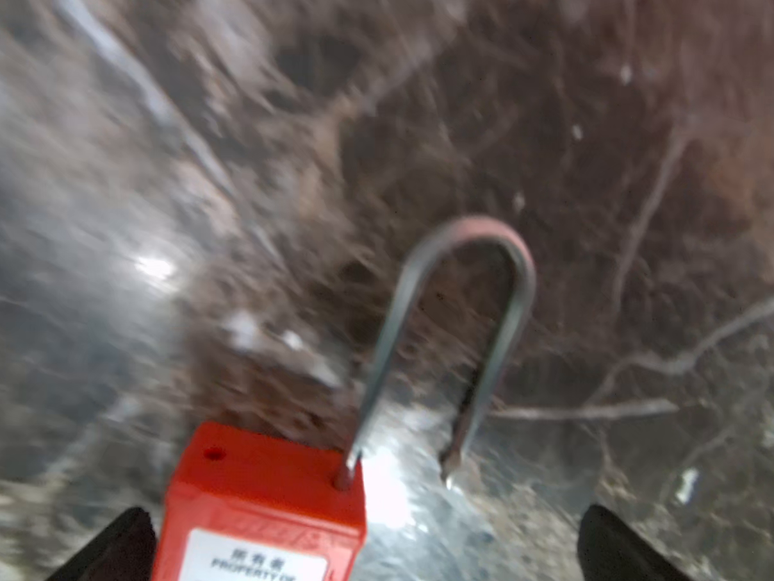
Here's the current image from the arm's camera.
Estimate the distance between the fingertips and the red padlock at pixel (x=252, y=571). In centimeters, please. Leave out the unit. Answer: 2.3
